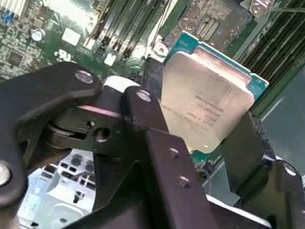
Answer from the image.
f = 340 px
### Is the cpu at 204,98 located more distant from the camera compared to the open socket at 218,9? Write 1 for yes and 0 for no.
0

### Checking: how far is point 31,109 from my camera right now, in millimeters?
83mm.

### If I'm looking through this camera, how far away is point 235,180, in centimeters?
13.4cm.

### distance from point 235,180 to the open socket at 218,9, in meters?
0.176m.

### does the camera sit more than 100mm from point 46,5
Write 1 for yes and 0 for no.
1

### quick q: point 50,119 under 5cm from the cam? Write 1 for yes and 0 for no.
0

